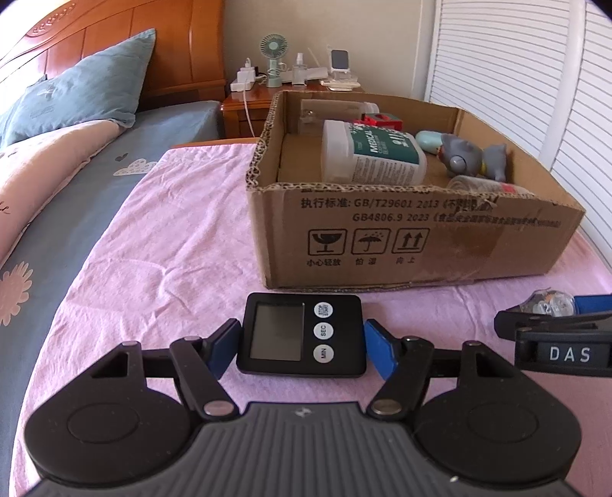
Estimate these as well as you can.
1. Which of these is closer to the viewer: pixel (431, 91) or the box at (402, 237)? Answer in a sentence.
Comparing how far pixel (431, 91) and the box at (402, 237) are from the camera, the nearer is the box at (402, 237).
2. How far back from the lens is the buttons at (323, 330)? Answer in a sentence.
The camera sees the buttons at (323, 330) at a depth of 15 centimeters.
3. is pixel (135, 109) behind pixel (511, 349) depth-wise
Yes.
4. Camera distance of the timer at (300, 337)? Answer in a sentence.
Looking through the camera, the timer at (300, 337) is about 14 centimeters away.
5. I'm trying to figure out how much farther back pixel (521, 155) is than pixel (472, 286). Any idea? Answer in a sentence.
How much farther pixel (521, 155) is than pixel (472, 286) from the camera: 3 centimeters.
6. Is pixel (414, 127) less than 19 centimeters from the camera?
No.
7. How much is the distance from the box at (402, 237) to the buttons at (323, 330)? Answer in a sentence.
The real-world distance between the box at (402, 237) and the buttons at (323, 330) is approximately 7 centimeters.
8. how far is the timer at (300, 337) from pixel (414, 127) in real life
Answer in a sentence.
In the real scene, pixel (414, 127) and the timer at (300, 337) are separated by 32 centimeters, point to point.
